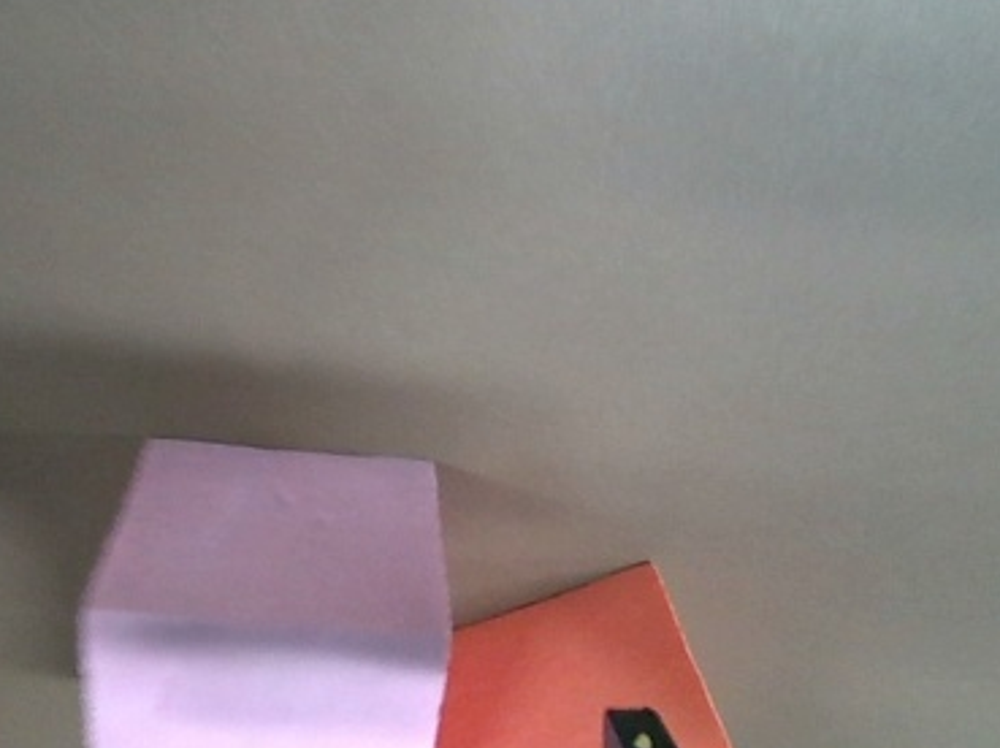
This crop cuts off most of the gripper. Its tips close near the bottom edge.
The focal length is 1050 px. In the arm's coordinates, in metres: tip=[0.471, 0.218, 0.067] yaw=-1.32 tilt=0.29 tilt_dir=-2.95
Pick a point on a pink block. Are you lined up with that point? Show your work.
Pink block: pixel (266, 603)
Spot straight below the gripper: (303, 659)
Offset right in the image ≈ -0.007 m
Offset up in the image ≈ 0.007 m
Image right, in the arm's axes = (cos(yaw), sin(yaw)) = (cos(-1.32), sin(-1.32)) = (0.248, -0.969)
Image up, in the arm's axes = (-sin(yaw), cos(yaw)) = (0.969, 0.248)
Move = offset right · image right + offset up · image up = -0.007 · (0.248, -0.969) + 0.007 · (0.969, 0.248) = (0.005, 0.009) m
Target = tip + move = (0.471, 0.218) + (0.005, 0.009) = (0.476, 0.227) m
Distance to move = √(0.005² + 0.009²) = 0.010 m
Lined up (within 0.02 m)? 0.010 < 0.02, so yes
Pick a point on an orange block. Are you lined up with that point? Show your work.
Orange block: pixel (537, 670)
Spot straight below the gripper: (303, 659)
Offset right in the image ≈ 0.047 m
Offset up in the image ≈ -0.034 m
Image right, in the arm's axes = (cos(yaw), sin(yaw)) = (cos(-1.32), sin(-1.32)) = (0.248, -0.969)
Image up, in the arm's axes = (-sin(yaw), cos(yaw)) = (0.969, 0.248)
Move = offset right · image right + offset up · image up = 0.047 · (0.248, -0.969) + (-0.034) · (0.969, 0.248) = (-0.021, -0.054) m
Target = tip + move = (0.471, 0.218) + (-0.021, -0.054) = (0.450, 0.164) m
Distance to move = √((-0.021)² + (-0.054)²) = 0.058 m
Lined up (within 0.02 m)? 0.058 ≥ 0.02, so no
